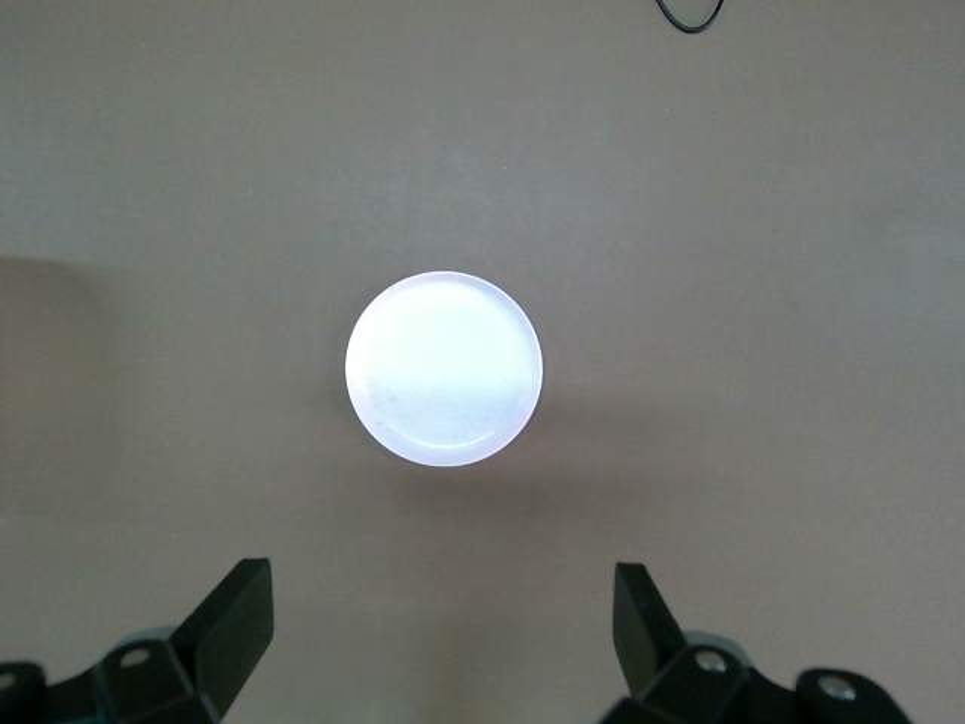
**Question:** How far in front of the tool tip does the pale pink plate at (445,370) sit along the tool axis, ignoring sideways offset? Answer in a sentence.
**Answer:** The remaining forward travel before the fingers are even with the pale pink plate at (445,370) is 40.4 centimeters.

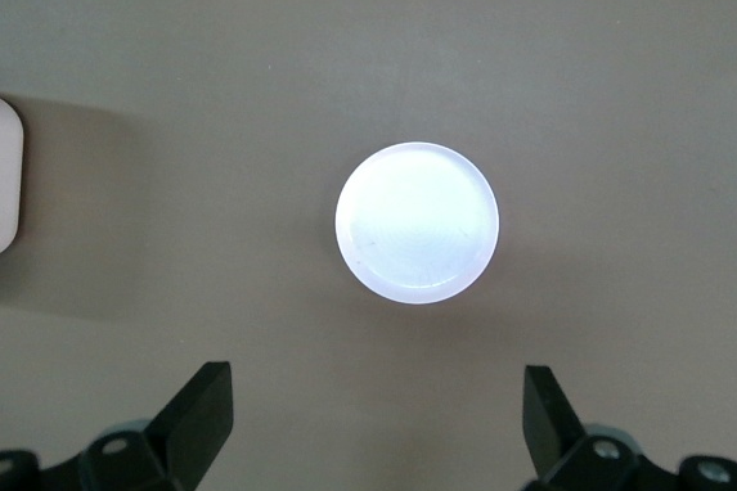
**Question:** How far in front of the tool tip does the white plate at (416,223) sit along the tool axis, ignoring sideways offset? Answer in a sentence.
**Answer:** The remaining forward travel before the fingers are even with the white plate at (416,223) is 41.7 centimeters.

